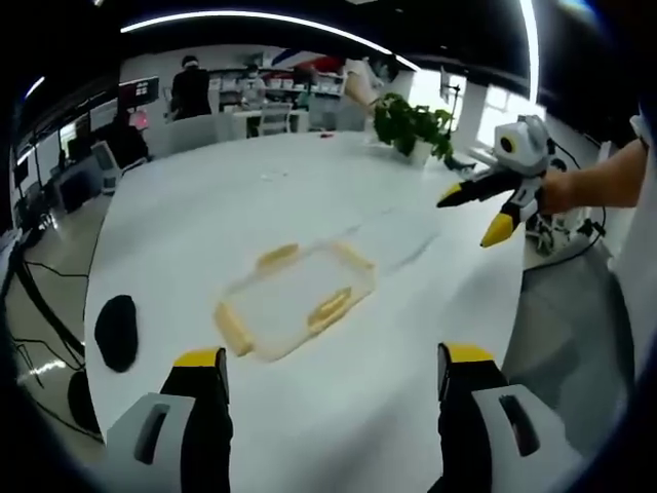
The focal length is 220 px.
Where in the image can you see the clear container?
(295, 299)

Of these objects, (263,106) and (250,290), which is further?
(263,106)

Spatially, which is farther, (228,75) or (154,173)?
(228,75)

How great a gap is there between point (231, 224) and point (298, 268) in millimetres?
158

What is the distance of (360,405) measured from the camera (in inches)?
6.21

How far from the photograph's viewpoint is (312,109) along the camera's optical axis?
6.854 feet

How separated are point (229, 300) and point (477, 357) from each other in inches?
9.61

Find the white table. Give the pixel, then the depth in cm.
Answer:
(205, 205), 38.4 cm

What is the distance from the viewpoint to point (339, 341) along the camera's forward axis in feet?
0.69

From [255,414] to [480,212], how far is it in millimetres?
703

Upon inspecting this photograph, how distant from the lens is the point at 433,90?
12.801 ft

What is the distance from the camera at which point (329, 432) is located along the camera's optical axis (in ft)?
0.44

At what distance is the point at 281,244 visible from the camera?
1.044ft

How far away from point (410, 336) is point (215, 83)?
521.2 cm

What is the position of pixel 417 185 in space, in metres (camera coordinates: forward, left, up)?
(0.612, -0.253, 0.189)

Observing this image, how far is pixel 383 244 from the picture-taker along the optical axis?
348mm

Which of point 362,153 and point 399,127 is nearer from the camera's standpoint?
point 399,127

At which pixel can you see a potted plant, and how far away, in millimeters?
[411, 122], 695 millimeters

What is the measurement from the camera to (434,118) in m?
0.69

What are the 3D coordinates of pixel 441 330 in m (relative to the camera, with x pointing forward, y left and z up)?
(0.228, -0.131, -0.100)

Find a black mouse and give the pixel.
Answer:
(115, 331)
